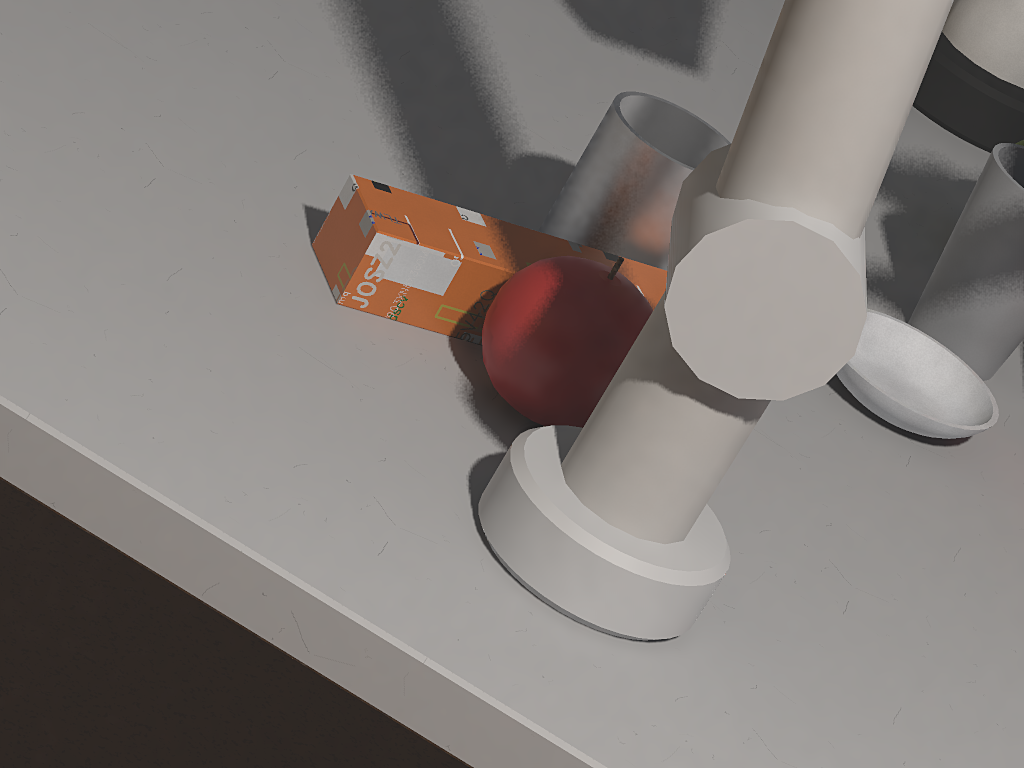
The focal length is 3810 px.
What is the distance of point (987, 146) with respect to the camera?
2.137 m

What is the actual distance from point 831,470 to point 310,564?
362 millimetres

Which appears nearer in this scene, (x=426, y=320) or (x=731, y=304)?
(x=731, y=304)

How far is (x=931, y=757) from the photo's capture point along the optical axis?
150.8cm

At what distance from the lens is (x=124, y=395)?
1.434 meters

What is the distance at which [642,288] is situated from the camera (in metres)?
1.651

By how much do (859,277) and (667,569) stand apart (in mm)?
142

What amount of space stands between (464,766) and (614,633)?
111.7 cm

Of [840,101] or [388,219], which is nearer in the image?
[840,101]

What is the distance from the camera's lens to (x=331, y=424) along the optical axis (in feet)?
4.906

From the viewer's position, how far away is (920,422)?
173.5cm

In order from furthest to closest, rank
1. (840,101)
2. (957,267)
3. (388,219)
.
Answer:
(957,267) → (388,219) → (840,101)

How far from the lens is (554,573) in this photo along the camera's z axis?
4.759 ft

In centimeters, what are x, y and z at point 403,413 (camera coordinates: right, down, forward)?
(-4.4, 1.2, 153.3)

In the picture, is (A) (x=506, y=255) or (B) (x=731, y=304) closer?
(B) (x=731, y=304)

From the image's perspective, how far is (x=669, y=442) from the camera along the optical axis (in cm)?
144.2

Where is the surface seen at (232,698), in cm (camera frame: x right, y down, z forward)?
(-18.3, 20.6, 249.5)

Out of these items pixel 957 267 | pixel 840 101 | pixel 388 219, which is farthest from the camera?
pixel 957 267

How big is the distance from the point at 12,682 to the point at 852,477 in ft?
2.785

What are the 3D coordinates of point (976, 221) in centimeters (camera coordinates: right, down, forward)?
(22.2, -7.8, 182.3)

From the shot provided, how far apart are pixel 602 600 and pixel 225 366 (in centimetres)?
17.7

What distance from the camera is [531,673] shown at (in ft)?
4.625

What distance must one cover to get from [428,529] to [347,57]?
408 mm
